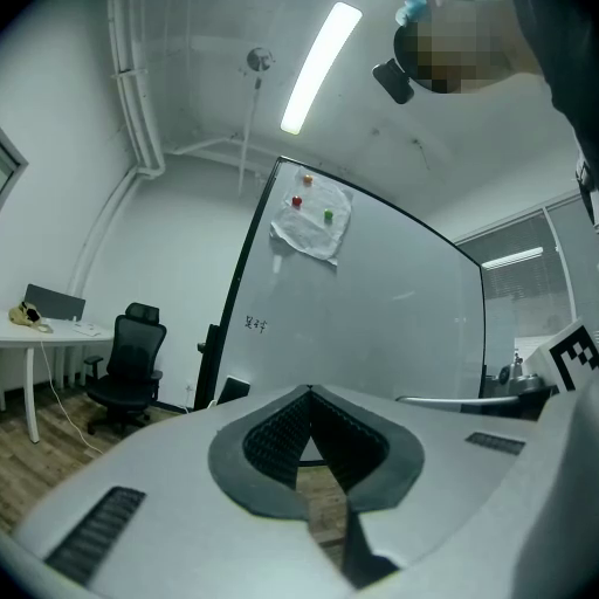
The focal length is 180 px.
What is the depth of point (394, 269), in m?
0.557
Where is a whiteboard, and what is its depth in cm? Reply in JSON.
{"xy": [390, 323], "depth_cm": 51.4}
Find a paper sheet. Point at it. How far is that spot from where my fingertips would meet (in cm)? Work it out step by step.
Where the fingertips would meet: pixel (324, 380), depth ≈ 11.0 cm
Paper sheet: pixel (304, 227), depth ≈ 47.1 cm
Forward = object depth − fingertip depth = 47.1 − 11.0 = 36.1 cm
Right of the fingertips ≈ -2.8 cm
Down from the fingertips ≈ -25.6 cm
Straight-line distance = √(forward² + right² + down²) = √(36.1² + (-2.8)² + (-25.6)²) = 44.3 cm
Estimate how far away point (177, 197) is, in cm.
181.4
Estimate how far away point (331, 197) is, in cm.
52.4
